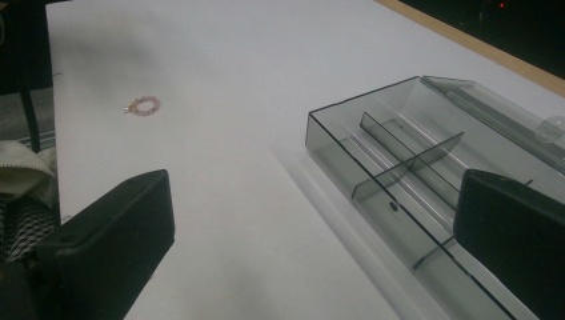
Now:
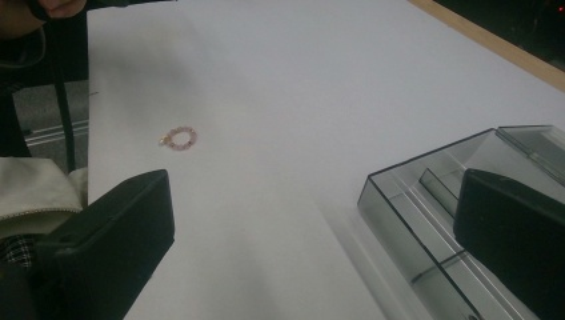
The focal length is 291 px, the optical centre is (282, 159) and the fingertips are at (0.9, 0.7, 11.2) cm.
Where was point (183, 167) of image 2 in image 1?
[148, 129]
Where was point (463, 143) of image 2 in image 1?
[391, 88]
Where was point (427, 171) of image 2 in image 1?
[365, 115]
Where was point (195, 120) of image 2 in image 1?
[158, 91]
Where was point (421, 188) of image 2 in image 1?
[364, 133]
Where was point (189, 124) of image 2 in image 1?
[152, 94]
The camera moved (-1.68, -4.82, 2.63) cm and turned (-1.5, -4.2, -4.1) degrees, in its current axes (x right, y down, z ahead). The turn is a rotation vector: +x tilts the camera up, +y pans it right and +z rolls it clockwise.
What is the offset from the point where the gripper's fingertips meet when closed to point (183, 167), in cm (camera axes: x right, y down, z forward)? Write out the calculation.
Same point in image 1: (148, 129)
Lens distortion: small
Corrected for the turn = (148, 129) rotated by (1.5, 4.2, 4.1) degrees = (175, 114)
Disparity in y = 114 − 167 = -53 px
Pixels from centre = 114 − 159 = -45 px
Depth = (focal length × move down − pixels from centre × move ahead) ÷ disparity = (291 × (-4.82) − (-45) × 2.63) ÷ (-53) = (-1402.62 − (-118.35)) ÷ (-53) = -1284.27 ÷ (-53) = 24.2 cm
Right of the camera = (x − centre x) × depth ÷ focal length = (183 − 282) × 24.2 ÷ 291 = -8.2 cm
Down from the camera = (y − centre y) × depth ÷ focal length = (167 − 159) × 24.2 ÷ 291 = 0.7 cm
Offset = (right, down, depth) − fingertips = (-8.2, 0.7, 24.2) − (0.9, 0.7, 11.2) = (-9.1, 0.0, 13.0) cm
If I closed now, would that point be between the fingertips? no
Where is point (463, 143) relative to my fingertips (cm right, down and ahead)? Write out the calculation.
Same point in image 1: (391, 88)
Lens distortion: small
Corrected for the turn = (391, 88) rotated by (1.5, 4.2, 4.1) degrees = (422, 87)
Disparity in y = 87 − 143 = -56 px
Pixels from centre = 87 − 159 = -72 px
Depth = (focal length × move down − pixels from centre × move ahead) ÷ disparity = (291 × (-4.82) − (-72) × 2.63) ÷ (-56) = (-1402.62 − (-189.36)) ÷ (-56) = -1213.26 ÷ (-56) = 21.7 cm
Right of the camera ≈ 13.7 cm
Down from the camera ≈ -1.2 cm
Offset = (right, down, depth) − fingertips = (13.7, -1.2, 21.7) − (0.9, 0.7, 11.2) = (12.8, -1.9, 10.5) cm
If I closed now, would that point be between the fingertips? no
